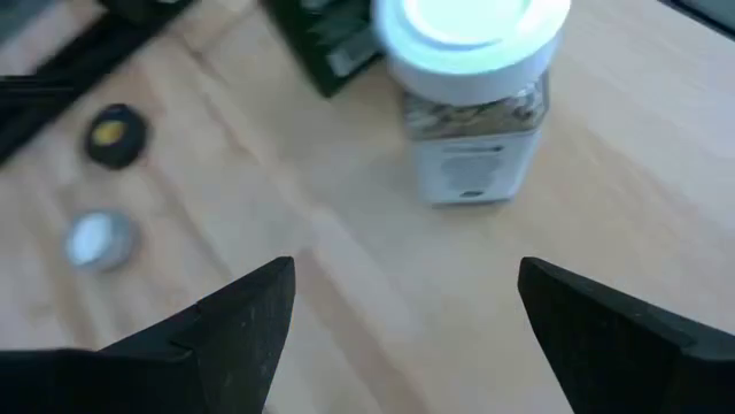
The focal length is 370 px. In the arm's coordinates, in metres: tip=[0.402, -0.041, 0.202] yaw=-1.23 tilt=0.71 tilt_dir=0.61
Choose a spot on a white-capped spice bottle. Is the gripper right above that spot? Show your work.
White-capped spice bottle: pixel (471, 47)
Spot straight below the gripper: (445, 309)
Offset right in the image ≈ 0.020 m
Offset up in the image ≈ 0.043 m
Image right, in the arm's axes = (cos(yaw), sin(yaw)) = (cos(-1.23), sin(-1.23)) = (0.334, -0.942)
Image up, in the arm's axes = (-sin(yaw), cos(yaw)) = (0.942, 0.334)
Move = offset right × image right + offset up × image up = 0.020 × (0.334, -0.942) + 0.043 × (0.942, 0.334) = (0.047, -0.004) m
Goal = tip + move = (0.402, -0.041) + (0.047, -0.004) = (0.449, -0.045) m
Distance to move = √(0.047² + (-0.004)²) = 0.047 m
Lined up (within 0.02 m)? 0.047 ≥ 0.02, so no
